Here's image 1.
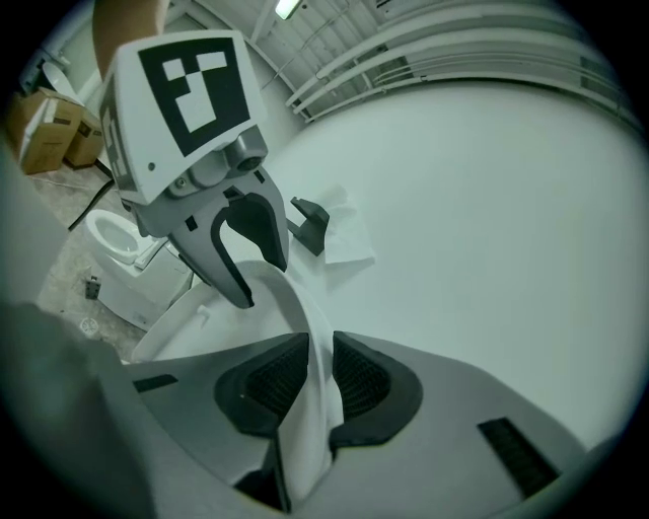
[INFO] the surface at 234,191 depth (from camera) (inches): 4
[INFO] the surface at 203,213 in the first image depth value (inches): 3
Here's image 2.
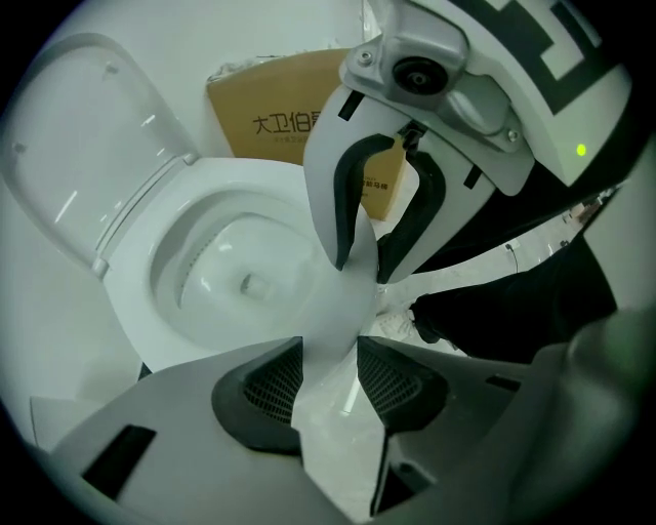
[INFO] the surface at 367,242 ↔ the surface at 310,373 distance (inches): 5
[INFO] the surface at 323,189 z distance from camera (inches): 3
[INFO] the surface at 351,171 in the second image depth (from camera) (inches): 3
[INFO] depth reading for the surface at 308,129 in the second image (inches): 18
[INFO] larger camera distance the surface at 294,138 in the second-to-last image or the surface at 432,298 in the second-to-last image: surface at 294,138 in the second-to-last image
